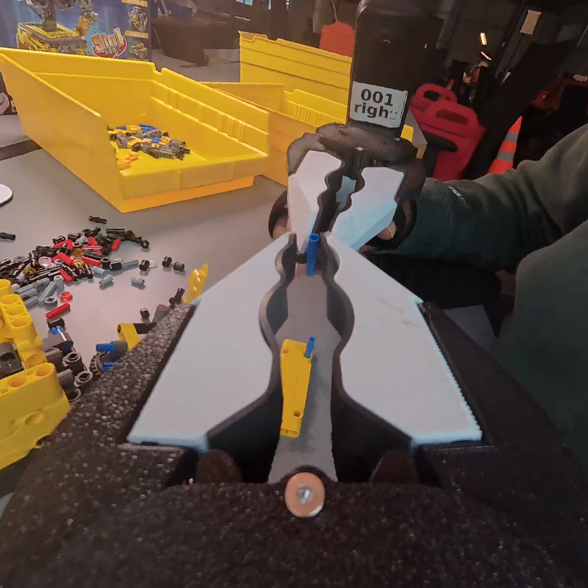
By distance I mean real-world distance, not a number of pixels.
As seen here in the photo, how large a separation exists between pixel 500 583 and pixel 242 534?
33mm

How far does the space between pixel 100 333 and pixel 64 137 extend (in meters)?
0.268

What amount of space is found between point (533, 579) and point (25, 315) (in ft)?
0.599

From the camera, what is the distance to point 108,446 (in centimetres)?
6.6

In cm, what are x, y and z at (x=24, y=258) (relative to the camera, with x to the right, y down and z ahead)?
(-21.7, -3.1, 29.7)

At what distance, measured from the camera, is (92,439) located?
67 millimetres

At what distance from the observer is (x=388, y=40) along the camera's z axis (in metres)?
0.205

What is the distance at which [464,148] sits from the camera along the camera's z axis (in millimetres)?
1095

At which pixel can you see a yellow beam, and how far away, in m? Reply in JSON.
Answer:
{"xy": [294, 382], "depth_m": 0.241}

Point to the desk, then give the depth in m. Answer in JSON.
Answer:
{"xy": [47, 189], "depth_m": 0.397}

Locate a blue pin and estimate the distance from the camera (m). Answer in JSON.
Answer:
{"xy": [312, 254], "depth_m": 0.156}

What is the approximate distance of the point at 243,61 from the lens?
713 mm

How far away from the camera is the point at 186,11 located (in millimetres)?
3427

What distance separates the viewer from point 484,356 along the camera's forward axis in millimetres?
78

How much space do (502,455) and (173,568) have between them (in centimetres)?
5.4

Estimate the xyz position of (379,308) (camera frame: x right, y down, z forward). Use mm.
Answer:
(24, 3, 94)

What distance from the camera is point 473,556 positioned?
0.047 m

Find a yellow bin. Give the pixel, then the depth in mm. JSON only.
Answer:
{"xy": [78, 126], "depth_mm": 352}
